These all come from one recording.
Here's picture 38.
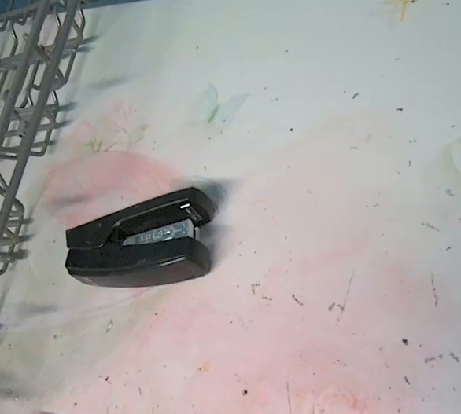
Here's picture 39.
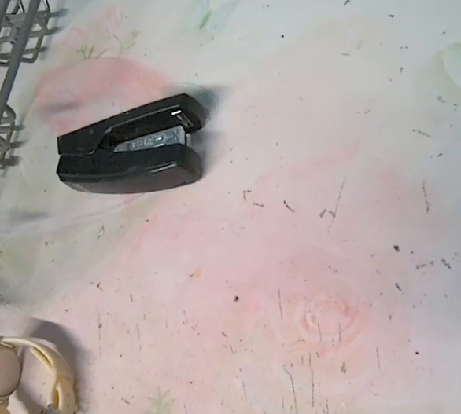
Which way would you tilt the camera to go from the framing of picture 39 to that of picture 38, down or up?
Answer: up
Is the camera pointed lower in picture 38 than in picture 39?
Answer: no
